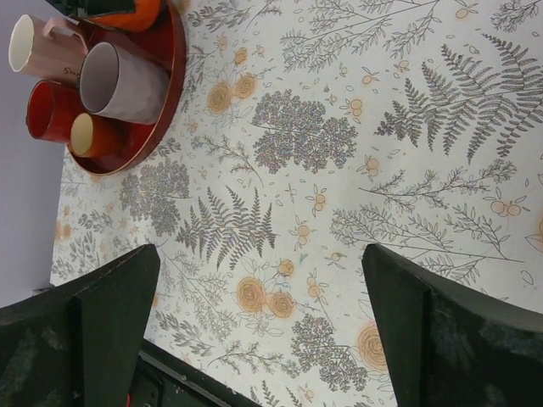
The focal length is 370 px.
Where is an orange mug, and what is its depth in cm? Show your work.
Location: (95, 142)
Endpoints: (70, 135), (120, 135)
Apparent span = 120 − 70 = 50 px
Physical span ≈ 7.0 cm
Distance from the camera = focal length × physical span / apparent span = 370 × 7.0 / 50 = 51.8 cm
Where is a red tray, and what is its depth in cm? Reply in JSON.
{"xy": [162, 41], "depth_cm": 51.4}
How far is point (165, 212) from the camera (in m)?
0.501
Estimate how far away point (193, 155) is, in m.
0.473
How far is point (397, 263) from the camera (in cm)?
11.6
